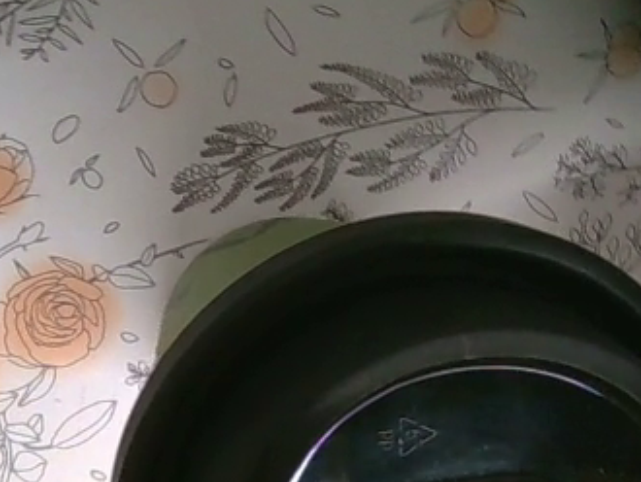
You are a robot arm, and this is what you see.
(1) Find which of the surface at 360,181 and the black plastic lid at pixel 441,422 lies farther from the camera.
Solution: surface at 360,181
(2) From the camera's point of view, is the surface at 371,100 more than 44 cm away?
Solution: no
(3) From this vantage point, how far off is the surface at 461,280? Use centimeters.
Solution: 9.8
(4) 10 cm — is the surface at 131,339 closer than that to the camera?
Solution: no
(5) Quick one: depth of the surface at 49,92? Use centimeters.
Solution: 18.6
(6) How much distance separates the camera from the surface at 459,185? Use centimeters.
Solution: 22.4
